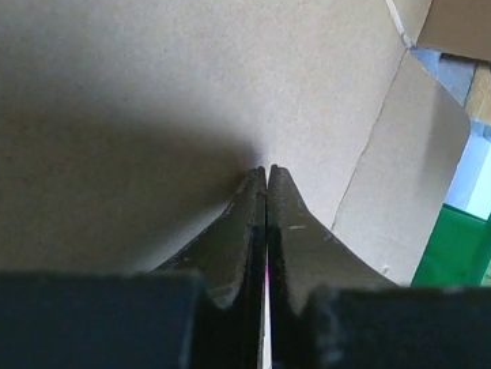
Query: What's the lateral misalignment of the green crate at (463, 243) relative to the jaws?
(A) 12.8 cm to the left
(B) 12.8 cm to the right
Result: (B)
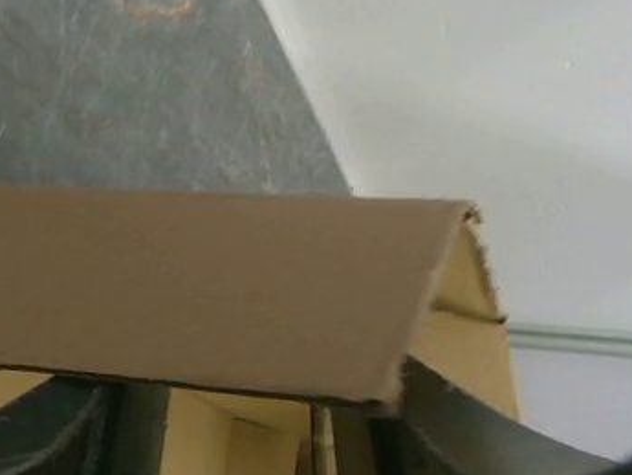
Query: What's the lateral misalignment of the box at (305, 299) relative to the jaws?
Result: 1.0 cm to the right
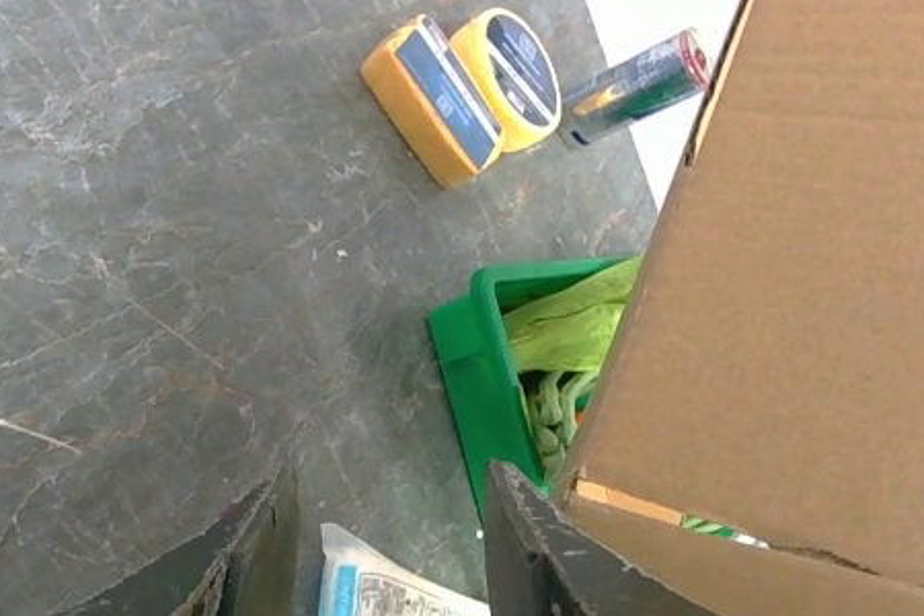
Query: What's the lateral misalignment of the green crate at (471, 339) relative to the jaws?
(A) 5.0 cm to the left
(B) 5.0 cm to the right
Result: (B)
